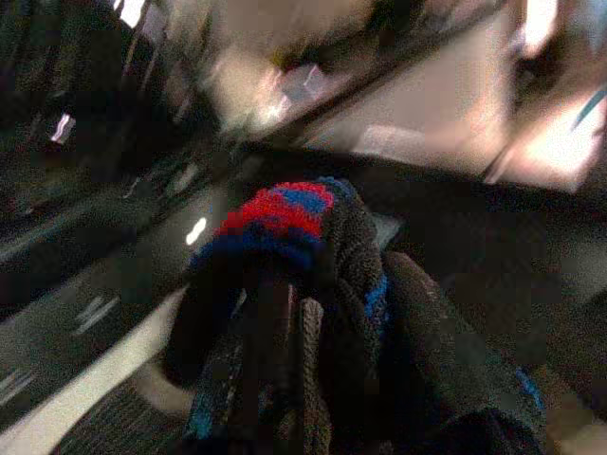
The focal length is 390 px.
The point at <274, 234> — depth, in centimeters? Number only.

7.7

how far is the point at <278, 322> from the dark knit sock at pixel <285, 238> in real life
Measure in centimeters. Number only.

1.8

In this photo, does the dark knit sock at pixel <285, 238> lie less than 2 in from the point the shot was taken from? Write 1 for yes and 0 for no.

0

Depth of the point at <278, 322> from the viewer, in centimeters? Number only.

6.5

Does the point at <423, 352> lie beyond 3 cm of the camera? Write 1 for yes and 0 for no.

1

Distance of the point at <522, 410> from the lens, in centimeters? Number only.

5.7

